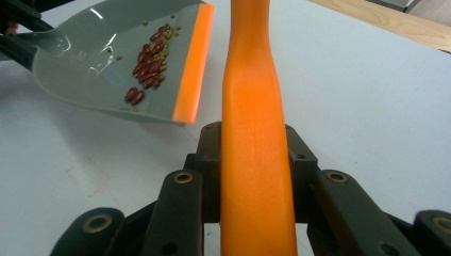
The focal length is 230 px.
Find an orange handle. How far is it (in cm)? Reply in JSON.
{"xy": [257, 210], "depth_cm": 7.0}
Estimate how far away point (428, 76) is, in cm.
26.0
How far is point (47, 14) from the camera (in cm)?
40.6
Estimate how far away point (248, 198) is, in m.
0.072
